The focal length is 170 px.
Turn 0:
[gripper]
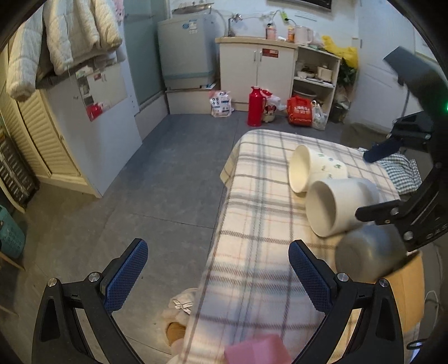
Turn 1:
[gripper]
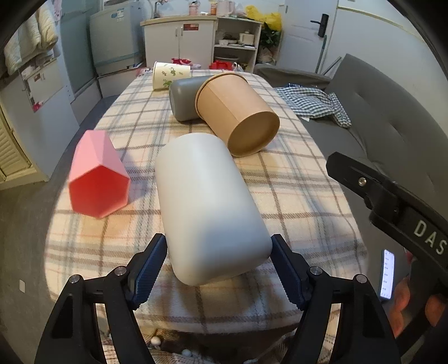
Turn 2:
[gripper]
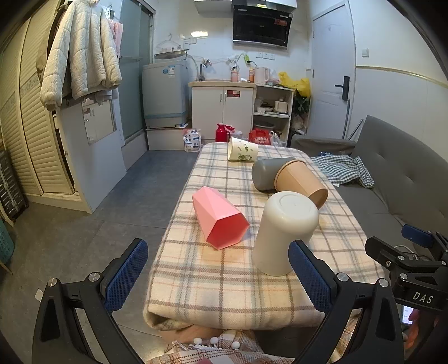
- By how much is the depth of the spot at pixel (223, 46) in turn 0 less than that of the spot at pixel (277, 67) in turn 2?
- 57.8 cm
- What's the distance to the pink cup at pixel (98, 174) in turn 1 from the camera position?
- 12.0 cm
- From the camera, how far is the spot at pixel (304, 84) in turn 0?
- 139.0 cm
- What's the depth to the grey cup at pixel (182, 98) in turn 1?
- 21.2 cm
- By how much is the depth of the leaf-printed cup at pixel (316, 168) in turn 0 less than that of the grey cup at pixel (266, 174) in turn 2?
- 13.9 cm
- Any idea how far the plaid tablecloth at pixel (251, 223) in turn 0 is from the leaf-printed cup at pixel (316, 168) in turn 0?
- 11.8 cm
